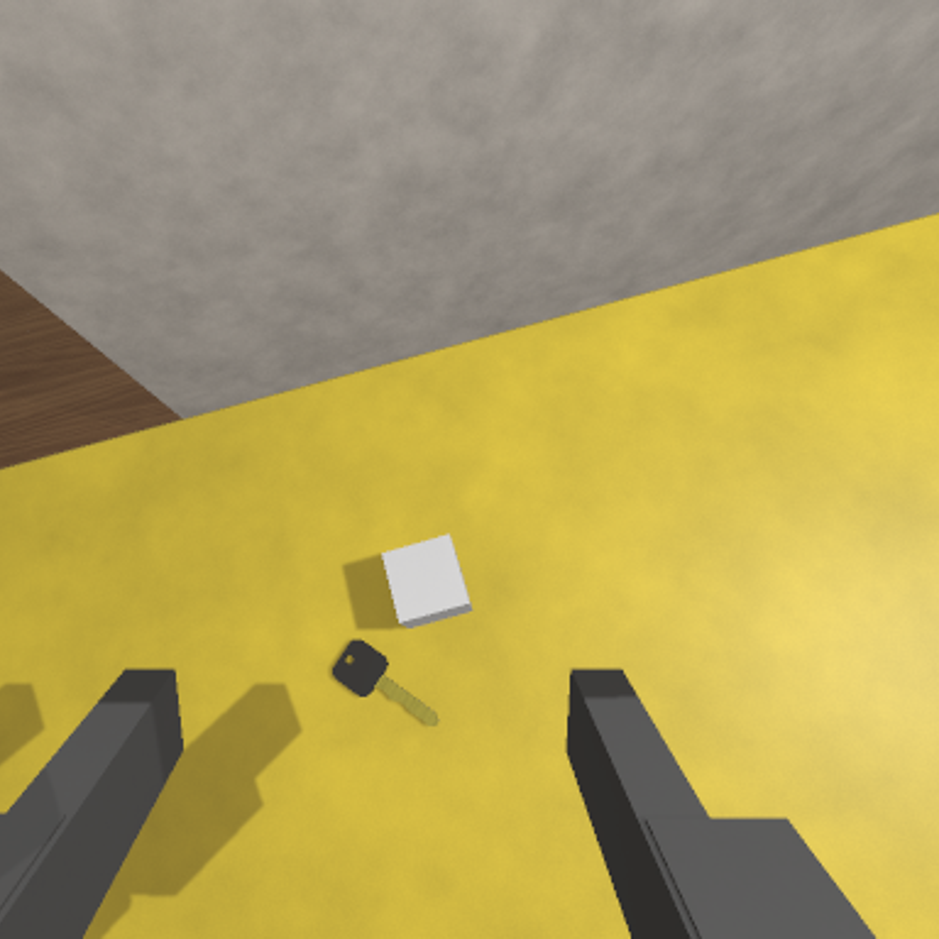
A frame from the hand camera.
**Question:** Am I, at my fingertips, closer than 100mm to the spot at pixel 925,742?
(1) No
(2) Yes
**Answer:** 1

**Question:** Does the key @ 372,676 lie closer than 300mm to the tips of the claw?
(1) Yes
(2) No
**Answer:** 1

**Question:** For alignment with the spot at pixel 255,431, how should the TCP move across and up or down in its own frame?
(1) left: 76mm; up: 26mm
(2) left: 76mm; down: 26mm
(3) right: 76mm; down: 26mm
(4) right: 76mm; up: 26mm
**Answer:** 1

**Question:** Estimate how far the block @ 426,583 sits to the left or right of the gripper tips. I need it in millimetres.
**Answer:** right: 14mm

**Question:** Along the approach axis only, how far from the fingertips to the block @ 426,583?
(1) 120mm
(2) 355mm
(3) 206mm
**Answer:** 1

